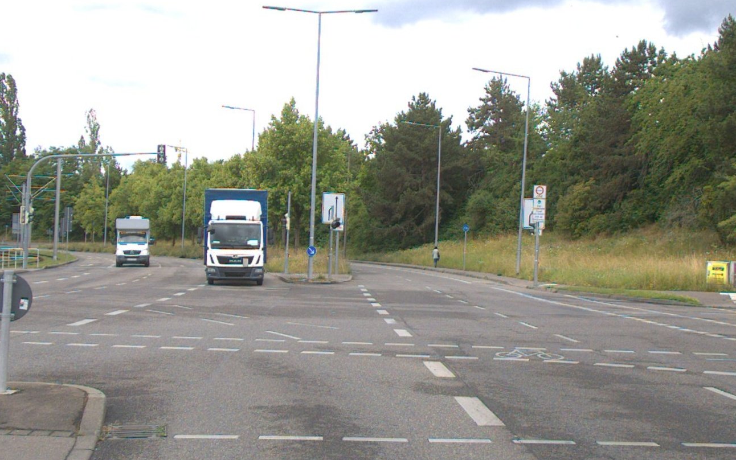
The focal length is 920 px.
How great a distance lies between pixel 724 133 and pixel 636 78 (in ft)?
56.4

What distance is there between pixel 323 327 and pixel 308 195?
4166 centimetres

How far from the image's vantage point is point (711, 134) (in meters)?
51.8

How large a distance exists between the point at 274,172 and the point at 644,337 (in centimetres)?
4399

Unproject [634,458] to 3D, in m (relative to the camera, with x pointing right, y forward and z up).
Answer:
(1.97, 6.81, -1.61)

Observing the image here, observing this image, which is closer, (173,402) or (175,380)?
(173,402)

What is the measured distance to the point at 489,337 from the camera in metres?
16.4

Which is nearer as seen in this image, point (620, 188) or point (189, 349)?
point (189, 349)

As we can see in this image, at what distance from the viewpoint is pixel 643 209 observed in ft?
218

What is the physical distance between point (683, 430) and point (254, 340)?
8454mm

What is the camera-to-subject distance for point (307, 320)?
1983cm

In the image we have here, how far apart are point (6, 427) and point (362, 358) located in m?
6.03

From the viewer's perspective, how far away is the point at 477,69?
53.1 meters

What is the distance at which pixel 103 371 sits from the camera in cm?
1072

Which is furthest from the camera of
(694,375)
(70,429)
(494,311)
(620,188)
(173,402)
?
(620,188)

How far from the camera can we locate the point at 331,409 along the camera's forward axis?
28.3 ft

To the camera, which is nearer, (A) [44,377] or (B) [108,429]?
(B) [108,429]

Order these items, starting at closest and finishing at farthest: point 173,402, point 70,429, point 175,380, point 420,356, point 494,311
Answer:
point 70,429 → point 173,402 → point 175,380 → point 420,356 → point 494,311

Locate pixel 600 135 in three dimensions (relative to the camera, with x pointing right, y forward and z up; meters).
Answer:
(17.16, 68.26, 6.67)

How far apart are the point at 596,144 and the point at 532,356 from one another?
59600 mm

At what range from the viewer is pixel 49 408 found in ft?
25.4

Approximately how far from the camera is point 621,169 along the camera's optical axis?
70512 mm

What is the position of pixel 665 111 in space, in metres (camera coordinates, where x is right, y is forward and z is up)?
(18.96, 58.98, 7.21)
